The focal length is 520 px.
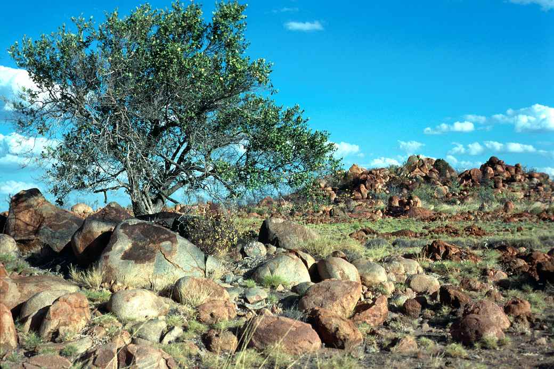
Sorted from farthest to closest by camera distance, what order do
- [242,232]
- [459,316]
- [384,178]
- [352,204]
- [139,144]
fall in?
[384,178]
[352,204]
[242,232]
[139,144]
[459,316]

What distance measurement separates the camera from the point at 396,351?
7406mm

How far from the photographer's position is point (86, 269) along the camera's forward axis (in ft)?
36.4

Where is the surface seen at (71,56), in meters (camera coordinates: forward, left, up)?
(13.30, 5.23, 3.27)

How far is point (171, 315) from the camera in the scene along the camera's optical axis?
8367 millimetres

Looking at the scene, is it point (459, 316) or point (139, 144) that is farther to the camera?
point (139, 144)

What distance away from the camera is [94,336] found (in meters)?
7.40

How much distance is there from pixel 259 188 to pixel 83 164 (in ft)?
15.3

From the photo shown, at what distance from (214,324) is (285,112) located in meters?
7.78

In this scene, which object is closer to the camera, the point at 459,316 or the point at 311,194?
the point at 459,316

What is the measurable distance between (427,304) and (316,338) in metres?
3.31

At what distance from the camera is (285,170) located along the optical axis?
14445 millimetres

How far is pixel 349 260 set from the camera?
41.4ft

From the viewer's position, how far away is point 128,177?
13672 millimetres

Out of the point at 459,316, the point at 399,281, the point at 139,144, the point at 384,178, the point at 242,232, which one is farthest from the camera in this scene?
the point at 384,178

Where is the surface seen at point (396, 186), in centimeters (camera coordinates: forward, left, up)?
(3938, -898, -16)

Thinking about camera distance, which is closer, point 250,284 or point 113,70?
point 250,284

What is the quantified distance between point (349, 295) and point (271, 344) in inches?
84.9

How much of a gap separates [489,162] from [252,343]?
1592 inches

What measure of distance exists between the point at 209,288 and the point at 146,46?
7706 millimetres

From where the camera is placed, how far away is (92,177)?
14219mm

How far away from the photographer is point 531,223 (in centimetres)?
2366

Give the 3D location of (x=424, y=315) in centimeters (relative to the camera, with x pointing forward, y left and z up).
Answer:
(927, -262, -233)
